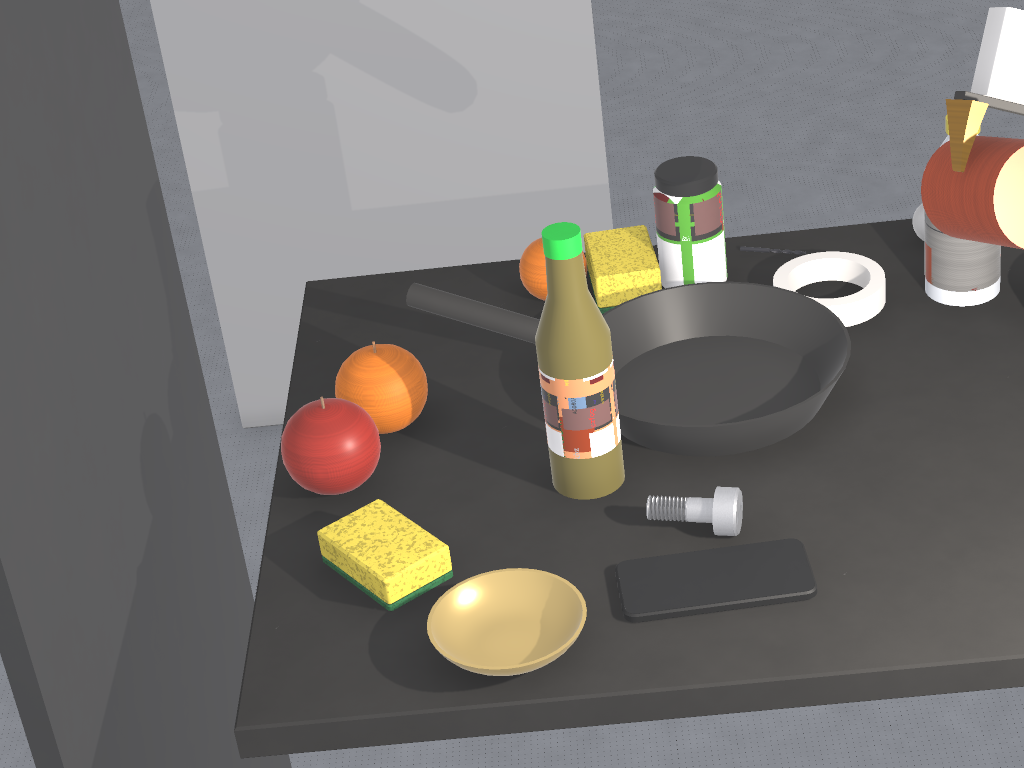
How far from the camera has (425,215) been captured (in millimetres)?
3286

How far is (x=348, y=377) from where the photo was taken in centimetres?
174.1

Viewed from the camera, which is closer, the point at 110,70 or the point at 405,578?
the point at 405,578

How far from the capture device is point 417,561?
155.9 cm

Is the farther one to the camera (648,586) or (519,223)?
(519,223)

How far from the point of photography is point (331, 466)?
65.33 inches

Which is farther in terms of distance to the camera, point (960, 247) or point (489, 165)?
point (489, 165)

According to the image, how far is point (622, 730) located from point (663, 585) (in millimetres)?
1244

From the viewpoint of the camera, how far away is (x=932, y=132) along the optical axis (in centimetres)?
418.0

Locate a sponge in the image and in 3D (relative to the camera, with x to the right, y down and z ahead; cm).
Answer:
(621, 265), at (10.2, -11.1, 190.5)

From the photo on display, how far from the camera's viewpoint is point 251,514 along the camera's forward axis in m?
3.277

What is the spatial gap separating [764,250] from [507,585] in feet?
1.880

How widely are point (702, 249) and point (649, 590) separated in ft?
1.502

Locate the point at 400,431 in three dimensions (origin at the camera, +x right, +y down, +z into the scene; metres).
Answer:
(-0.097, 0.041, 1.777)

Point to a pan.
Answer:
[700, 361]

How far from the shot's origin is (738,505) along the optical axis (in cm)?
158.0

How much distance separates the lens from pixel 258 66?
3149 millimetres

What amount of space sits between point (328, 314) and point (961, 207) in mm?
763

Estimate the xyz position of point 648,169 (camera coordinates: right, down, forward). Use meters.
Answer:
(0.281, -0.441, 4.182)
